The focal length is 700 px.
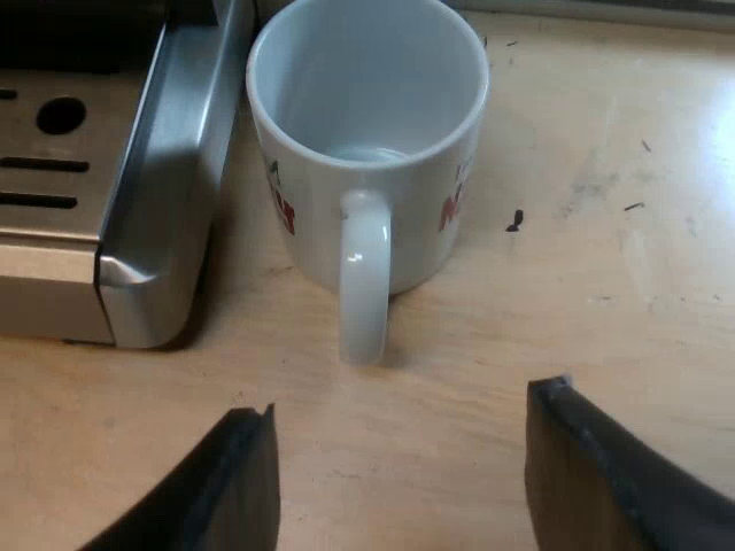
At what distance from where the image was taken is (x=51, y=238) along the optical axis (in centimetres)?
25.0

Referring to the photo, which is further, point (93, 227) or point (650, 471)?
point (93, 227)

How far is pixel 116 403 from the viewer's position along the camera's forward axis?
283mm

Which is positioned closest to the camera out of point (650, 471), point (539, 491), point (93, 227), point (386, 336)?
point (650, 471)

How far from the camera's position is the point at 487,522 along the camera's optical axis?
0.266 m

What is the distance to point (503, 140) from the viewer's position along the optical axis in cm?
34.6

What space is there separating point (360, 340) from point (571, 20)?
0.800 feet

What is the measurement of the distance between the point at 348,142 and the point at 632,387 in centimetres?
16.1

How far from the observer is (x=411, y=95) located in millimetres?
286

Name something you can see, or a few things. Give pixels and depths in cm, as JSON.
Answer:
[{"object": "wooden table", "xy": [620, 230], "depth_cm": 32.4}, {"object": "white mug", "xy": [368, 115], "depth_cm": 30.4}]

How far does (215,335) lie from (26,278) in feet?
0.252

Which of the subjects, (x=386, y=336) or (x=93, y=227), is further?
(x=386, y=336)

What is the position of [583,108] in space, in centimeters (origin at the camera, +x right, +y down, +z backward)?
(10.3, -9.0, -35.5)

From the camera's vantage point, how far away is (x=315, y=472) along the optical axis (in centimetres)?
27.3

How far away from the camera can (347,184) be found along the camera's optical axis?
0.227 metres

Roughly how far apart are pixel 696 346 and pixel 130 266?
9.04 inches

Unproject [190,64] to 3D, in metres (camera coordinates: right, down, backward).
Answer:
(-0.078, -0.092, -0.292)

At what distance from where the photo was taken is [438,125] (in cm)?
28.6
